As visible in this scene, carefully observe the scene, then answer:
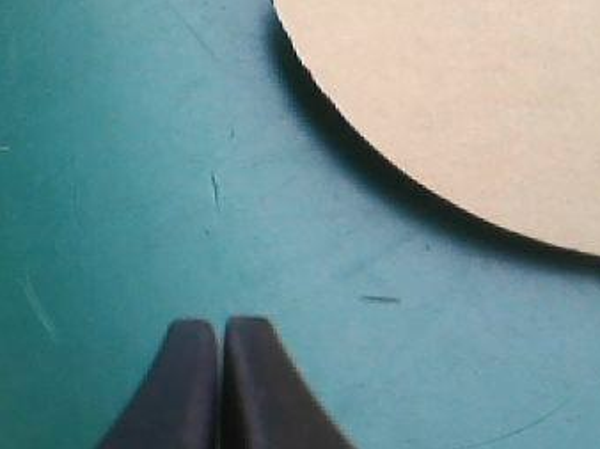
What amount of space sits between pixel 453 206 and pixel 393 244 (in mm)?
20

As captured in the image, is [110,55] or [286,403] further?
[110,55]

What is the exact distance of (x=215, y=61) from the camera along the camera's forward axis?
0.247 meters

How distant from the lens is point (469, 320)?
0.760 feet

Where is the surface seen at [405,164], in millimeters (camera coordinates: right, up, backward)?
(28, 16, -240)

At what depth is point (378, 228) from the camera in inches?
9.33

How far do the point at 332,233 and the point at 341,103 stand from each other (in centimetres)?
3.7

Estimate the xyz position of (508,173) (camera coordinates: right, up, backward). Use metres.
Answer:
(0.055, 0.014, -0.242)

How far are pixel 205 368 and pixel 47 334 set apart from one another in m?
0.131

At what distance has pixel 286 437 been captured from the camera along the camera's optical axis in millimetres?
88

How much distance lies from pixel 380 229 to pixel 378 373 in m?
0.037

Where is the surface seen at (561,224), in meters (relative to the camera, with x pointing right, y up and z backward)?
(0.068, 0.000, -0.239)

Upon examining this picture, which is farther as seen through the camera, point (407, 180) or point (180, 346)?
point (407, 180)

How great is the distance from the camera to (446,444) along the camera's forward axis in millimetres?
223

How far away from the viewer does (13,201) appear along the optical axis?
231 mm

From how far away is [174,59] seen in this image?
0.247 meters

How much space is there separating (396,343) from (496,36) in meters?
0.093

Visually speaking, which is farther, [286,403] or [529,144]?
[529,144]

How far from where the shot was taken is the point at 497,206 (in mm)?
239

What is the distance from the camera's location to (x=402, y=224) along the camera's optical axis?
23.7cm
